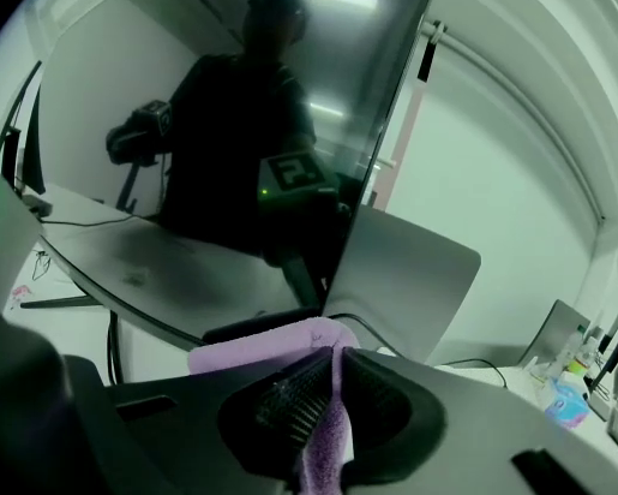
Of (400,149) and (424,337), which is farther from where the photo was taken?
(400,149)

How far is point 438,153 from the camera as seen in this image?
435 mm

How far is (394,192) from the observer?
0.47 meters

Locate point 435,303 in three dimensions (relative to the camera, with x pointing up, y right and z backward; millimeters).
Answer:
(-78, 176, -211)

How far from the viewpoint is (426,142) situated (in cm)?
43.5

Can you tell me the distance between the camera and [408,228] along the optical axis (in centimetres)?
19.2

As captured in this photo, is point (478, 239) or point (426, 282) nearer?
point (426, 282)

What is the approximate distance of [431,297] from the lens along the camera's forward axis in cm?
21.0

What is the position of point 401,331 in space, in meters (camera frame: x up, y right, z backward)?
(-0.119, 0.128, -0.220)

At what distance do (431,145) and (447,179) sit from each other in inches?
4.50

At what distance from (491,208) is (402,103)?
18.19 inches

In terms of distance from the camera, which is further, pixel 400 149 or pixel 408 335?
pixel 400 149

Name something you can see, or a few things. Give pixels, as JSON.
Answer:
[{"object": "purple cloth", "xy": [324, 435]}]

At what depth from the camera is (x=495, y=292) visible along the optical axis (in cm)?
48.4

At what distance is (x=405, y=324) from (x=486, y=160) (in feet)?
2.14

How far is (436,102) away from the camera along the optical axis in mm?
407

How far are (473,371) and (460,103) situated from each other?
33.50 inches

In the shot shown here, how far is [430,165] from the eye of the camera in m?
0.44
